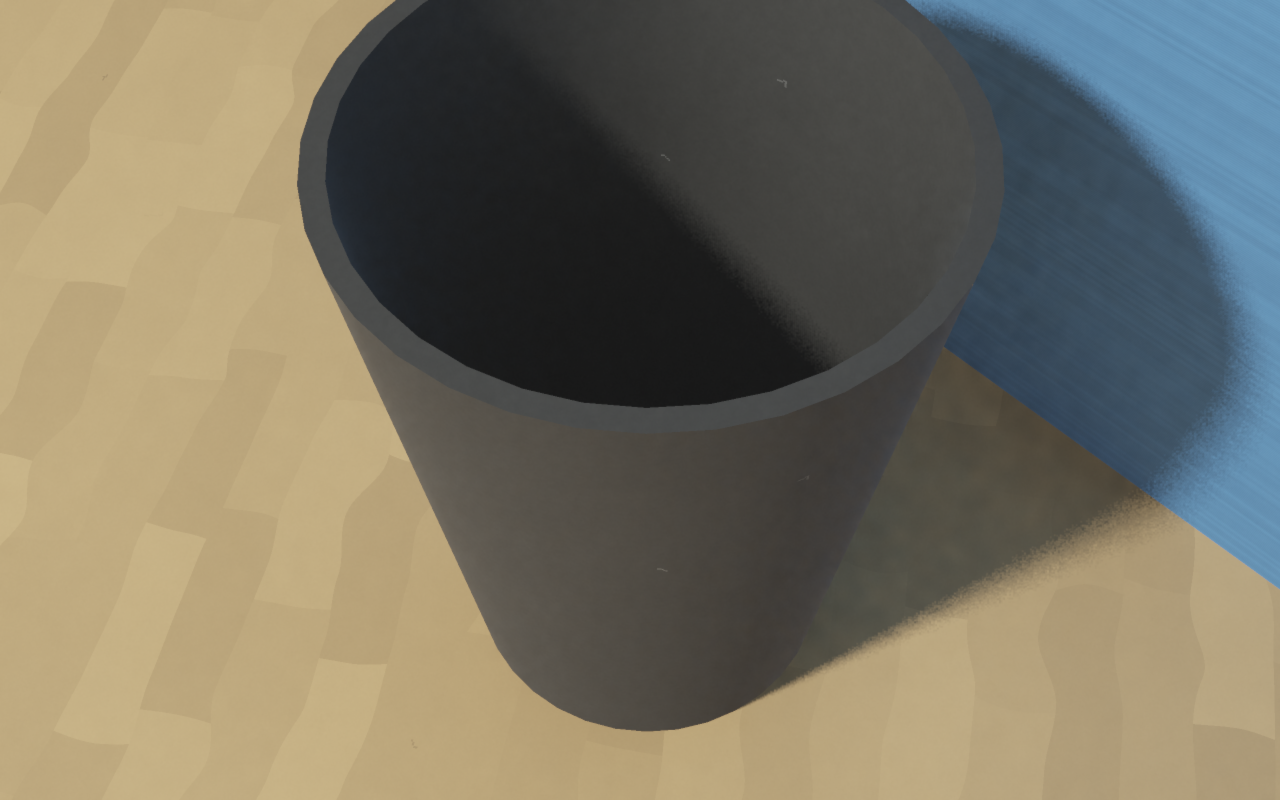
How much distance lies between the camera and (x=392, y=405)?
0.17 m

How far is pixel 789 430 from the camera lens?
0.15 metres

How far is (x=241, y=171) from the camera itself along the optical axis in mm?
299

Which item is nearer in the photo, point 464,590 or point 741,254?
point 741,254

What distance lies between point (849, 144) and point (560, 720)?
96 millimetres

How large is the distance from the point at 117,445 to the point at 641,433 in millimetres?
145

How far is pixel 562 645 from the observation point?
0.673 ft

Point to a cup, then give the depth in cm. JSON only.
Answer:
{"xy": [650, 284], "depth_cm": 23.2}

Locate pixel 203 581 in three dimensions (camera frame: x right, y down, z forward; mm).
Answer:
(-69, 29, 247)

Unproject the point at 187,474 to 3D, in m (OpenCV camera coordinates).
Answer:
(-0.075, 0.012, 0.258)

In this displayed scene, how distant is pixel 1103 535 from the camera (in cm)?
25.1

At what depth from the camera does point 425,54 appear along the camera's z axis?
18.7cm

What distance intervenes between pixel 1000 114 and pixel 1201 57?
0.04 metres

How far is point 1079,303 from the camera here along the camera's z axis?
240mm

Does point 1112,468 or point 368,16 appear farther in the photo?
point 368,16

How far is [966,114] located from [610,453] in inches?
2.26

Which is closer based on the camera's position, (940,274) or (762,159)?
(940,274)

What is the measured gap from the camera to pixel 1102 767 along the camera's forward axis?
228 mm
